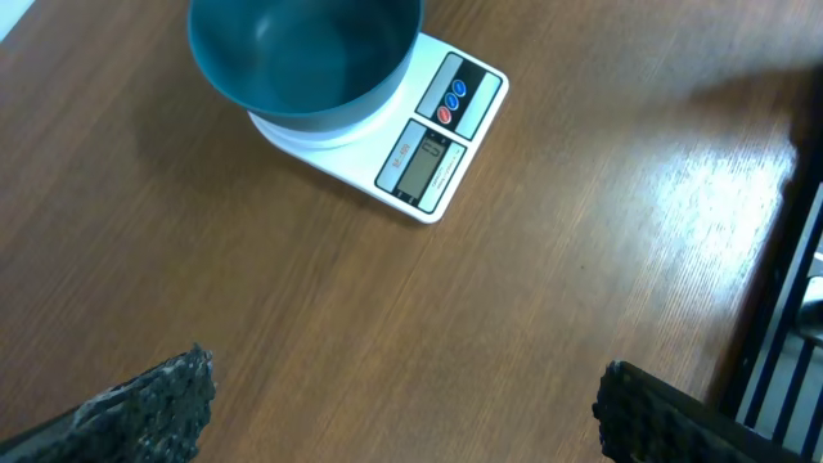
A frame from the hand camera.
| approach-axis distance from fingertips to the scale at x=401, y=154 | 27.6 centimeters |
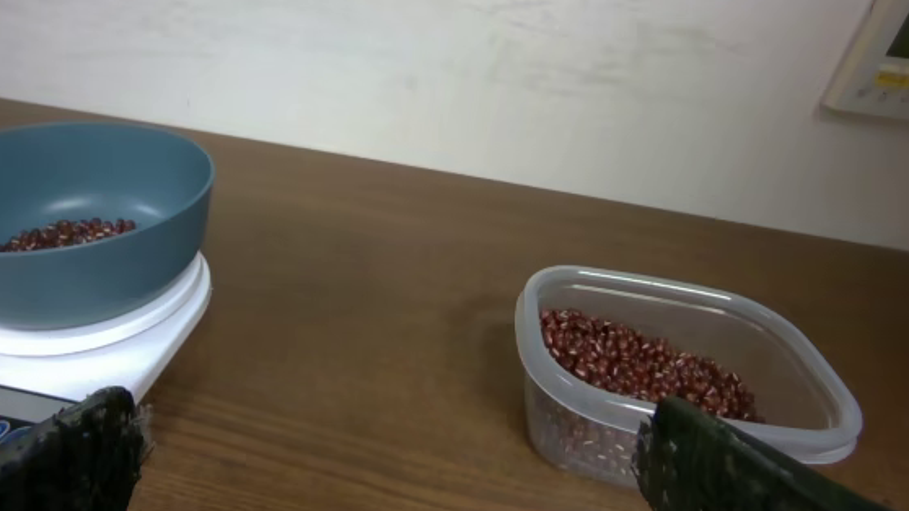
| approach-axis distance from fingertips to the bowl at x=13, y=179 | 25.6 centimeters |
